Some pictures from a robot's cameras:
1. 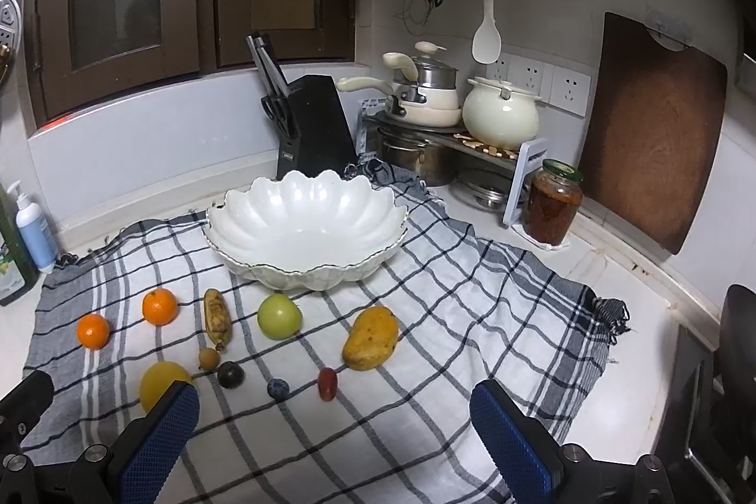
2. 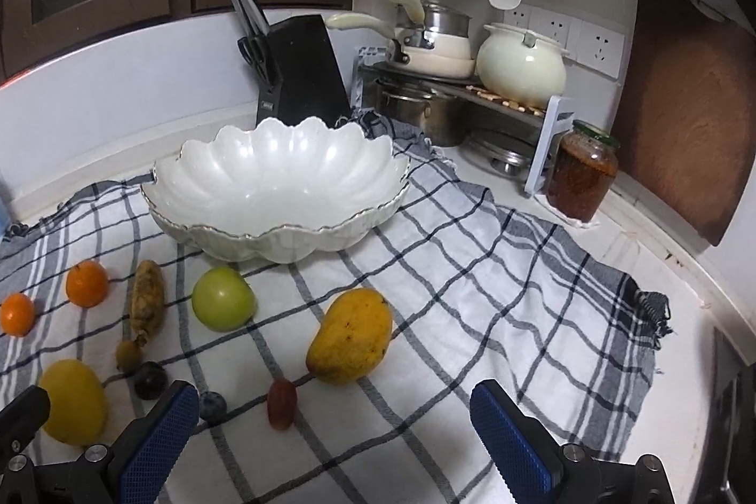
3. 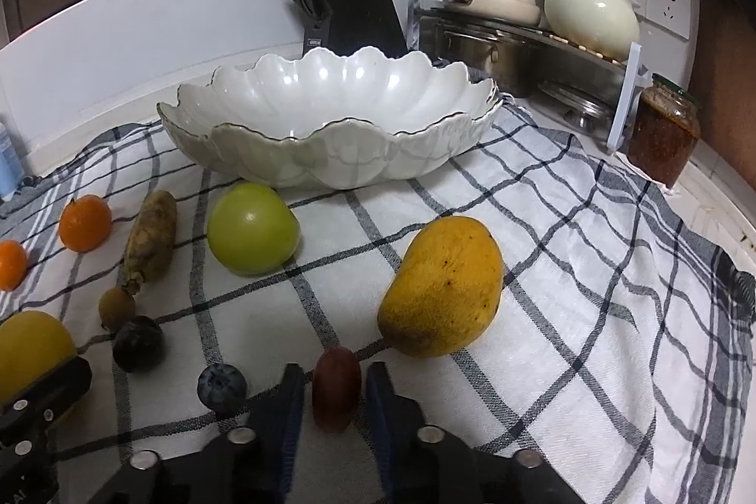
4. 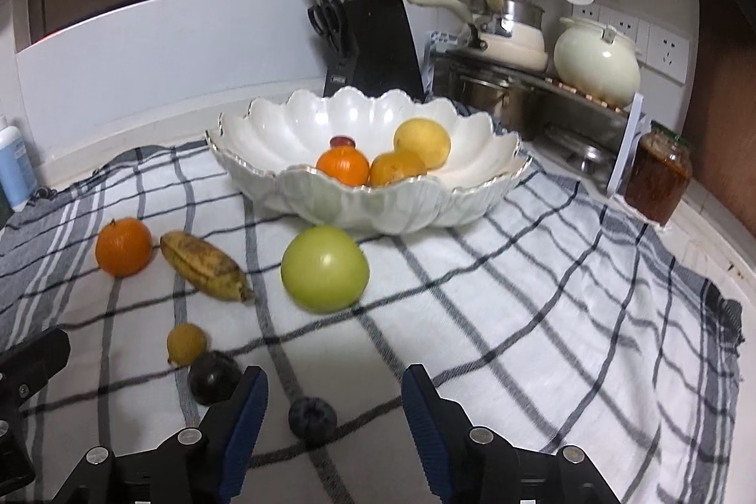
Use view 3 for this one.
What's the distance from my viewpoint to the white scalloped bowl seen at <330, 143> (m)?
I'd say 0.155 meters.

